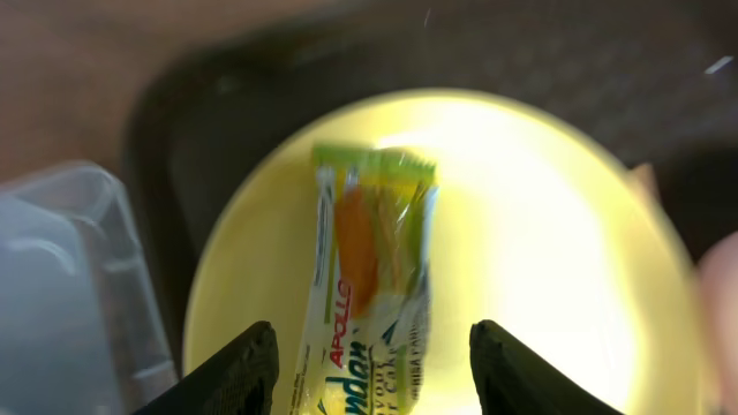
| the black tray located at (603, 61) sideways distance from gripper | right by 12 centimeters |
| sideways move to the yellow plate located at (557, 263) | right by 8 centimeters |
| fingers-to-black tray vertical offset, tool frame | up by 6 centimeters |
